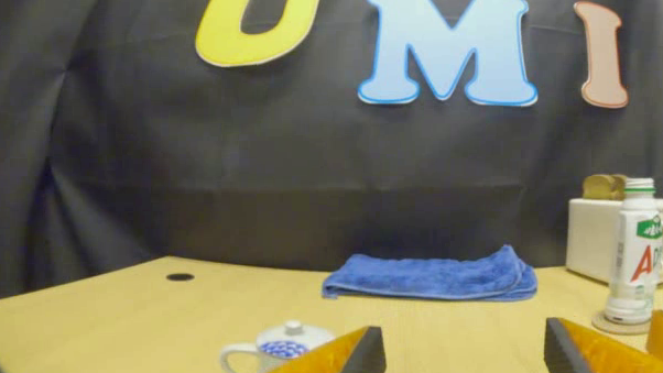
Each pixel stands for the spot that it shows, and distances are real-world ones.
The spot at [458, 7] lies at a distance from the spot at [205, 127] of about 0.658 m.
The spot at [463, 360] lies at roughly 0.315 m from the camera.
The spot at [278, 342] lies at roughly 0.252 m from the camera.
